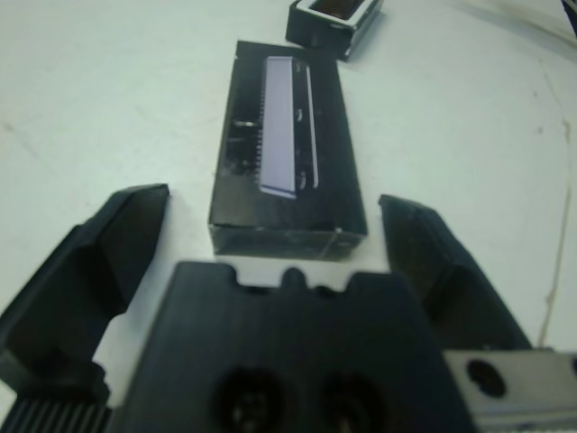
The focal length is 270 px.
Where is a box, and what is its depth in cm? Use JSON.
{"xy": [287, 200], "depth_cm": 9.8}
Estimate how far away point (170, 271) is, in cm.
10.3
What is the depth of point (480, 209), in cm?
13.4
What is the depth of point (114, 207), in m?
0.083
